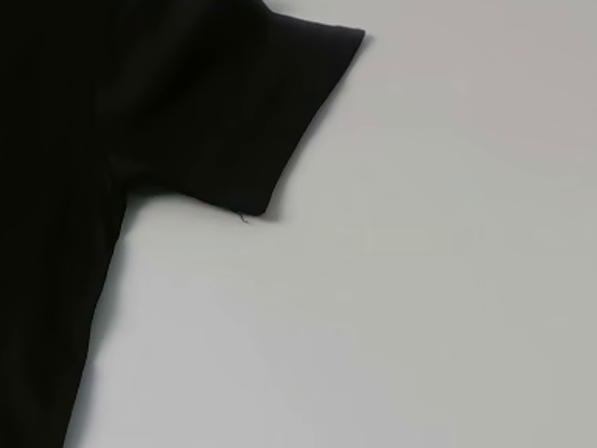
The camera's distance to the point at 156,41 is greater than its distance to the point at 109,316 by one hundred twenty millimetres.
A straight line from the point at 109,316 to the point at 24,25 would be two hundred twenty-six millimetres long.
The estimated depth of the point at 450,375 from the camera is four hundred thirty-five millimetres.
The photo places the point at 523,89 at a depth of five hundred seventy-seven millimetres.
